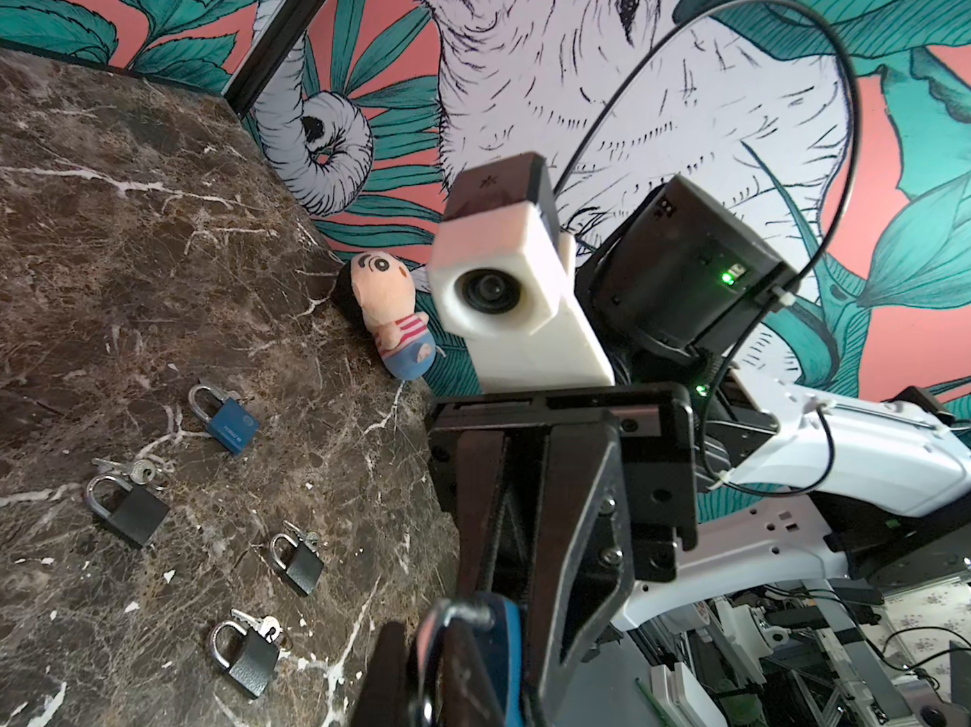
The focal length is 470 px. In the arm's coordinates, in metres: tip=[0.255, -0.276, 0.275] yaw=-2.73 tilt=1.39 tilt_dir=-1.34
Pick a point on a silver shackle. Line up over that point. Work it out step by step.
Silver shackle: at (453, 614)
Going straight down, the gripper lands at: (417, 648)
Offset right in the image ≈ 0.000 m
Offset up in the image ≈ 0.003 m
Image right, in the arm's axes = (cos(yaw), sin(yaw)) = (cos(-2.73), sin(-2.73)) = (-0.916, -0.400)
Image up, in the arm's axes = (-sin(yaw), cos(yaw)) = (0.400, -0.916)
Move = offset right · image right + offset up · image up = 0.000 · (-0.916, -0.400) + 0.003 · (0.400, -0.916) = (0.001, -0.003) m
Goal = tip + move = (0.255, -0.276) + (0.001, -0.003) = (0.256, -0.279) m
Length of the move = √(0.001² + (-0.003)²) = 0.003 m
Lined up to begin with (within 0.02 m)? 0.003 < 0.02, so yes
